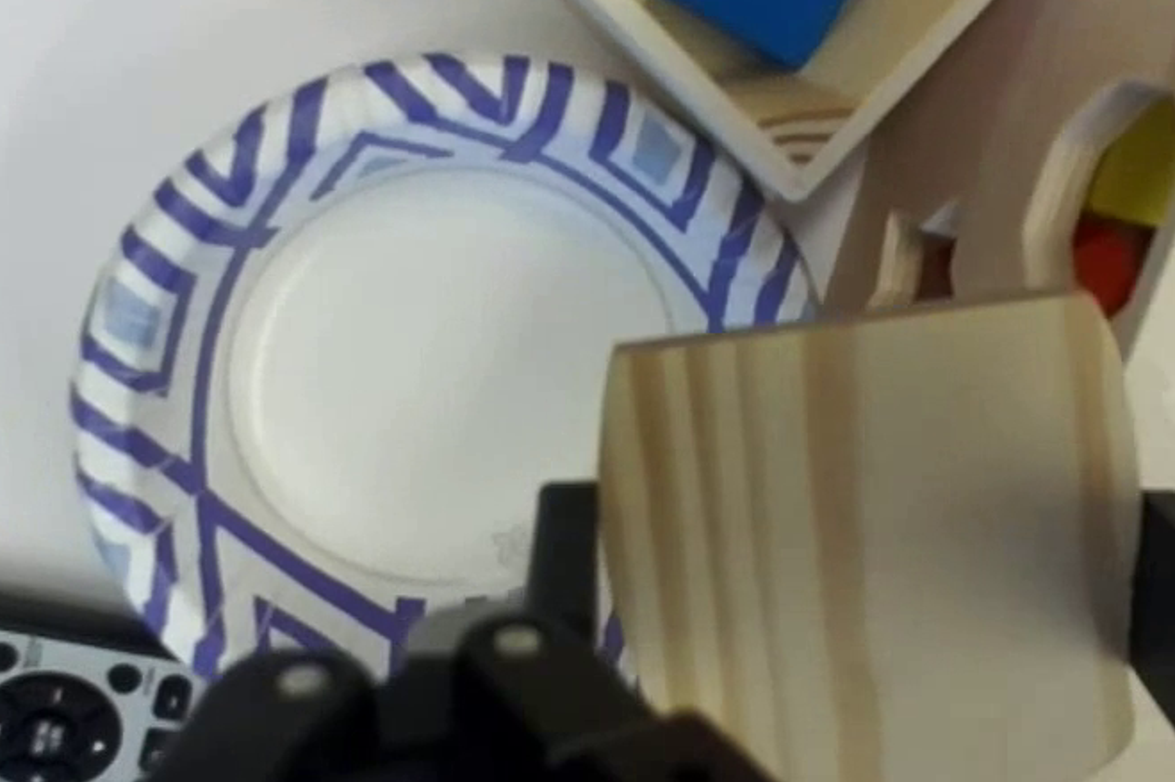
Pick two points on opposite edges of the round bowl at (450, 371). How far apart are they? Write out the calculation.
True size: about 13.6 cm
Edge pixels: (124, 586), (641, 100)
Size in pixels = sqrt((641 - 124)^2 + (586 - 100)^2) = 710 px
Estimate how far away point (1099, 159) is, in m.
0.23
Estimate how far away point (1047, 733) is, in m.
0.16
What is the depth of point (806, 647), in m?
0.16
